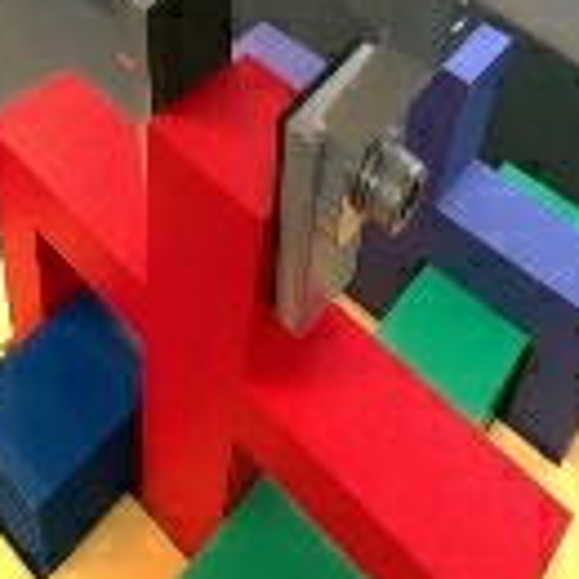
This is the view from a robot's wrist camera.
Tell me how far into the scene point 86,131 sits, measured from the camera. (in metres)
Roughly 0.182 m.

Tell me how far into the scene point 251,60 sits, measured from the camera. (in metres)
Roughly 0.148 m.

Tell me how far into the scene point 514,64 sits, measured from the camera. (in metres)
Roughly 0.367 m.

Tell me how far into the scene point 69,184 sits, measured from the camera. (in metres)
Roughly 0.170 m.

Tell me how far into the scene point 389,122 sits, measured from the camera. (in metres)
Roughly 0.111 m.

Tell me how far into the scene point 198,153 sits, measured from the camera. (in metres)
Roughly 0.130 m.

